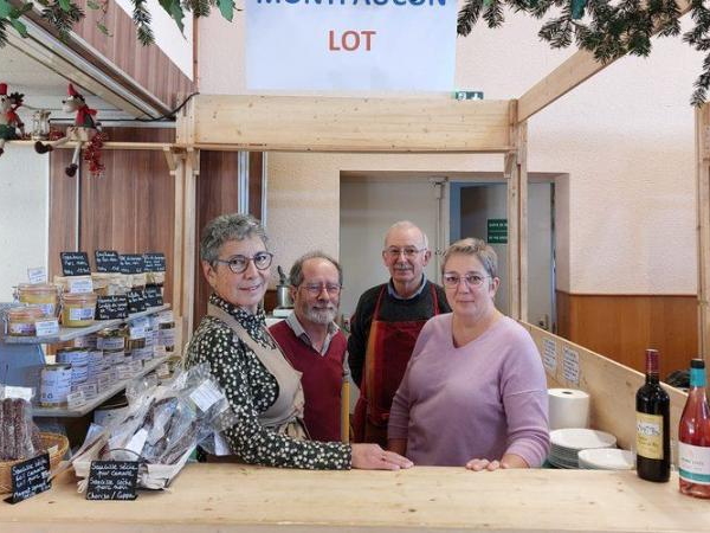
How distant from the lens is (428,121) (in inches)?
123

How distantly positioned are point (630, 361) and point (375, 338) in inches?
132

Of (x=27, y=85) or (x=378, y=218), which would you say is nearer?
(x=27, y=85)

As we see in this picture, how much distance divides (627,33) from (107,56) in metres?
2.60

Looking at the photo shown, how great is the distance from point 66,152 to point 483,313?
3804 millimetres

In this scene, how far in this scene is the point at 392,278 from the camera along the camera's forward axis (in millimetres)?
2338

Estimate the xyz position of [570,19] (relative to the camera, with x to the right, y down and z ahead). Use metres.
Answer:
(0.48, -0.54, 1.16)

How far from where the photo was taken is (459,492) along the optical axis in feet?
3.47

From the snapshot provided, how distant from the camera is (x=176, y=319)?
3284mm

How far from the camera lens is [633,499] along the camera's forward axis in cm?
103

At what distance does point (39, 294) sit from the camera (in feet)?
6.27

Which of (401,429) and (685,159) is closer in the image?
(401,429)

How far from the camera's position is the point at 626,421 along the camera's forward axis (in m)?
1.92

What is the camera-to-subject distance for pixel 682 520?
37.1 inches

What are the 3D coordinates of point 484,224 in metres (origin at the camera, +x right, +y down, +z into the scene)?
(1.21, -0.39, 4.87)

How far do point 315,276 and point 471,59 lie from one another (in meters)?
3.56

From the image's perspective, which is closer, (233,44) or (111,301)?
(111,301)

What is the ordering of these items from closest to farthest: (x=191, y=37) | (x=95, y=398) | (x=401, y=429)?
(x=401, y=429)
(x=95, y=398)
(x=191, y=37)

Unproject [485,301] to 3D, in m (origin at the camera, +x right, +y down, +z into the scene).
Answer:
(0.40, 0.11, 1.60)

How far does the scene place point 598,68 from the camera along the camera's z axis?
2.27m

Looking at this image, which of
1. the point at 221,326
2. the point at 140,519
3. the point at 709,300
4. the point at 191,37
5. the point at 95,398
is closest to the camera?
the point at 140,519

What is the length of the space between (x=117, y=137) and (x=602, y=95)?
13.6 feet

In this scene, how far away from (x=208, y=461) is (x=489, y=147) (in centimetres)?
250
